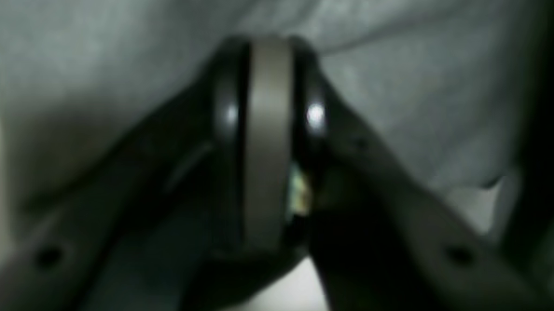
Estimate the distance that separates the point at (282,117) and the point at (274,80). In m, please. 0.007m
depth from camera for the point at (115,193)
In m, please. 0.076m
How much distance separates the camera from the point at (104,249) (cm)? 6.7cm
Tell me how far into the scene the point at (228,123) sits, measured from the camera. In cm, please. 9.5cm
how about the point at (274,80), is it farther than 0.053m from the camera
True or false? true
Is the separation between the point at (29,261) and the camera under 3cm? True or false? false
